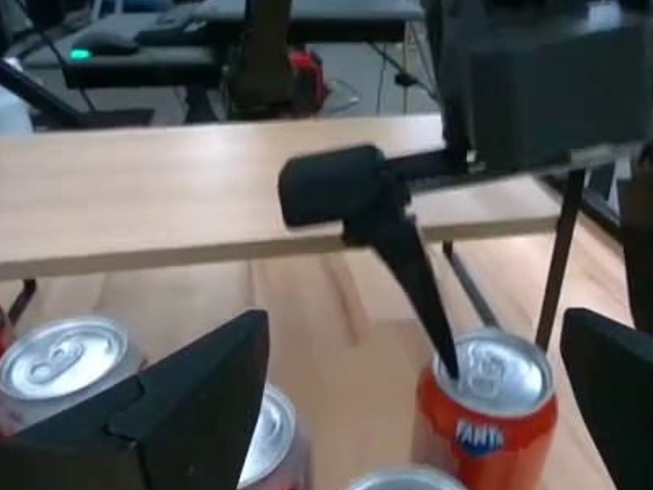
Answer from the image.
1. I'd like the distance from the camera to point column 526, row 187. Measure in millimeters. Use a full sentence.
Point column 526, row 187 is at a depth of 337 millimeters.
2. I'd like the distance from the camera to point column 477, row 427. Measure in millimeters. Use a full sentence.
Point column 477, row 427 is at a depth of 221 millimeters.
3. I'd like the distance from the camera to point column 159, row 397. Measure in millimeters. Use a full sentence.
Point column 159, row 397 is at a depth of 70 millimeters.
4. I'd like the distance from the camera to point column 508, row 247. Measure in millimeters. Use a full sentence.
Point column 508, row 247 is at a depth of 546 millimeters.
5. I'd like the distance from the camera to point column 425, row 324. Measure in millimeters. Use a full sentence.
Point column 425, row 324 is at a depth of 221 millimeters.
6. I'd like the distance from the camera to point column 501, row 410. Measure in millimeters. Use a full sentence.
Point column 501, row 410 is at a depth of 220 millimeters.
